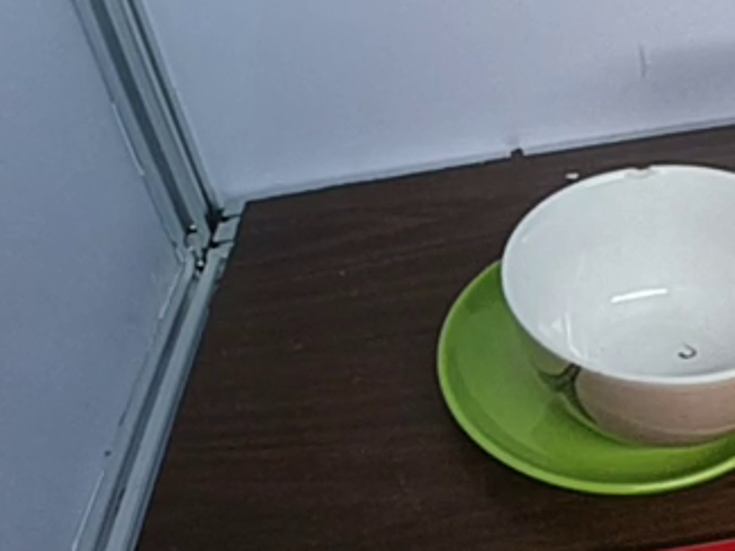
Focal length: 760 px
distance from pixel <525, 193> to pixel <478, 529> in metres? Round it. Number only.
0.22

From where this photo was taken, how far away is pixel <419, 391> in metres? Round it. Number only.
0.32

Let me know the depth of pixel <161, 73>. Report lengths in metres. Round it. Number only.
0.47

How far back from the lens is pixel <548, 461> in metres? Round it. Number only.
0.26

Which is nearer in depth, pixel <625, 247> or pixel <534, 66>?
pixel <625, 247>

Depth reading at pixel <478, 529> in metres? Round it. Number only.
0.26

